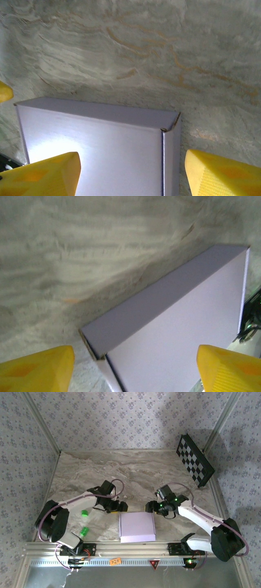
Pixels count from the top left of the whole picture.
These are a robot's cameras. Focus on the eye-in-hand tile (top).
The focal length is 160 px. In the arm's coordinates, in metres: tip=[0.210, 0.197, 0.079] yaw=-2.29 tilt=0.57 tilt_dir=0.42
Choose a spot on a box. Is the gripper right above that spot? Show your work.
Box: at (93, 142)
Where the gripper would land: (149, 141)
Error right in the picture ≈ -0.053 m
Error up in the picture ≈ -0.013 m
Picture right, in the arm's axes = (cos(yaw), sin(yaw)) = (cos(-2.29), sin(-2.29)) = (-0.659, -0.752)
Picture up, in the arm's axes = (-sin(yaw), cos(yaw)) = (0.752, -0.659)
Move = error right × picture right + error up × picture up = -0.053 × (-0.659, -0.752) + (-0.013) × (0.752, -0.659) = (0.025, 0.048) m
Target = tip + move = (0.210, 0.197) + (0.025, 0.048) = (0.235, 0.245) m
Distance to move = √(0.025² + 0.048²) = 0.054 m
Lined up (within 0.02 m)? 0.054 ≥ 0.02, so no
